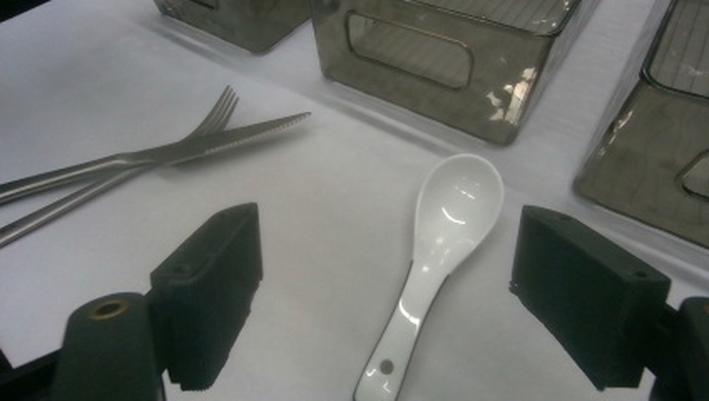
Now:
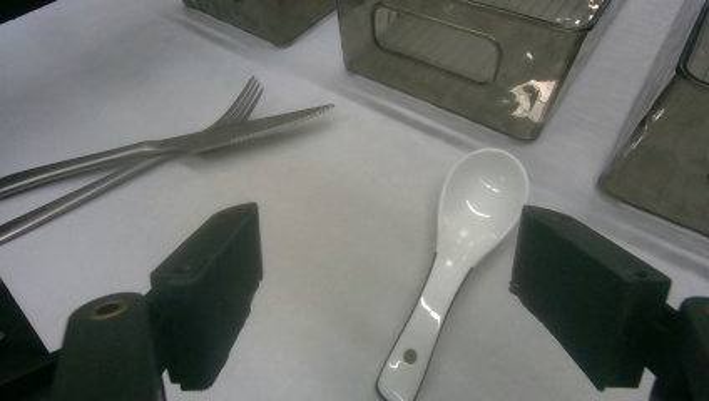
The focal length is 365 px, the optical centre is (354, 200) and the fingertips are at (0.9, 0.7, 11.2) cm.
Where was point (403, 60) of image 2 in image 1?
[379, 67]
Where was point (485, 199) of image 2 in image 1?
[461, 206]
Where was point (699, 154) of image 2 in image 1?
[669, 157]
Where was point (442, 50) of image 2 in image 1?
[417, 57]
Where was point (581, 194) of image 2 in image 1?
[556, 197]
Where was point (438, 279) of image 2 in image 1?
[415, 286]
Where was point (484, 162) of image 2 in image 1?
[459, 168]
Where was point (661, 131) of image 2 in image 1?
[631, 133]
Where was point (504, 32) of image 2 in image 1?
[475, 39]
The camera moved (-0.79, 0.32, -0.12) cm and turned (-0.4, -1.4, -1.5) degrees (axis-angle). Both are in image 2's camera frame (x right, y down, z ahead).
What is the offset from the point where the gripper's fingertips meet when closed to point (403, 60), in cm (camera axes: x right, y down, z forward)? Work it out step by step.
In image 1: (379, 67)
Lens distortion: small, but there's too little parallax to triangulate reliably
Depth by eye ≈ 23.6 cm
Right of the camera = (x - centre x) × depth / focal length = (403 - 354) × 23.6 / 365 = 3.2 cm
Down from the camera = (y - centre y) × depth / focal length = (60 - 200) × 23.6 / 365 = -9.1 cm
Offset = (right, down, depth) - fingertips = (3.2, -9.1, 23.6) - (0.9, 0.7, 11.2) = (2.3, -9.8, 12.4) cm
Between the fingers? no
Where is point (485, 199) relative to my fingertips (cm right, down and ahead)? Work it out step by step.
In image 1: (461, 206)
Lens distortion: small, but there's too little parallax to triangulate reliably
Depth by eye ≈ 19.0 cm
Right of the camera = (x - centre x) × depth / focal length = (485 - 354) × 19.0 / 365 = 6.8 cm
Down from the camera = (y - centre y) × depth / focal length = (199 - 200) × 19.0 / 365 = -0.1 cm
Offset = (right, down, depth) - fingertips = (6.8, -0.1, 19.0) - (0.9, 0.7, 11.2) = (5.9, -0.8, 7.8) cm
Between the fingers? no
